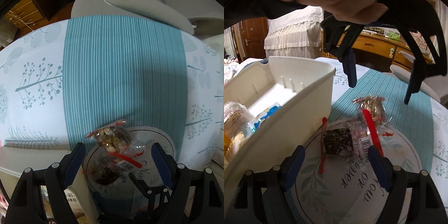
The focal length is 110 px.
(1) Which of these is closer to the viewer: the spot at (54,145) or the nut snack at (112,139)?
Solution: the nut snack at (112,139)
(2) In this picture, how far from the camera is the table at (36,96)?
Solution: about 0.146 m
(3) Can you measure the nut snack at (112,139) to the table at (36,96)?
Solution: about 0.142 m
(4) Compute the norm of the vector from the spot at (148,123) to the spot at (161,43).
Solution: about 0.153 m
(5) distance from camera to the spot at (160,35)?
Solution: about 0.150 m
